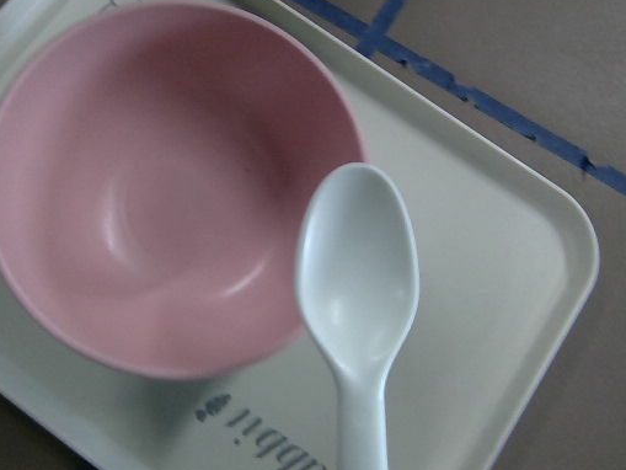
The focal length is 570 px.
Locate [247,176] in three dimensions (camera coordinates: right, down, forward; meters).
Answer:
(-0.030, -0.027, 0.258)

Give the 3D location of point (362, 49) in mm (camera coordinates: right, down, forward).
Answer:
(26, -97, 294)

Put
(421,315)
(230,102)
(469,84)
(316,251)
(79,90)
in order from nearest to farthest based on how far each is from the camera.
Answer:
(316,251)
(79,90)
(230,102)
(421,315)
(469,84)

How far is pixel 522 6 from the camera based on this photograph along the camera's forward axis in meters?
0.303

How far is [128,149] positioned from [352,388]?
15.4cm

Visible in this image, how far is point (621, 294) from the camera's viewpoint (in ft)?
0.909

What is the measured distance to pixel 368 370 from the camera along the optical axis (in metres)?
0.155

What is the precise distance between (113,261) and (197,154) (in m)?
0.060

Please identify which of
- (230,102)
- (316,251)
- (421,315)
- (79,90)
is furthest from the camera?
(421,315)

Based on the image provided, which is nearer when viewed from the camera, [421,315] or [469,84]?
[421,315]

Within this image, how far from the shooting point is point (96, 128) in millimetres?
235

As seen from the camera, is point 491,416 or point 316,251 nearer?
point 316,251

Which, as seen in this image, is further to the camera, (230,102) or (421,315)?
(421,315)

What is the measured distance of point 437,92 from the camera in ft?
0.957

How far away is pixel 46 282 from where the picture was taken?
0.679ft

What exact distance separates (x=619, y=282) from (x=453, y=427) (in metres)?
0.108

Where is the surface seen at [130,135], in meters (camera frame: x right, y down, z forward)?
(-0.079, -0.043, 0.247)

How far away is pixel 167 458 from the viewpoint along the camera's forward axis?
252 mm

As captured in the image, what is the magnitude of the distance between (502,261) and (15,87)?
221mm

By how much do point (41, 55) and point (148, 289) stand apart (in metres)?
0.099

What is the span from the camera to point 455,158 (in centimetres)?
28.4

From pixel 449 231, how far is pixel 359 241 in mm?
116

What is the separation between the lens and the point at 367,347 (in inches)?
6.29
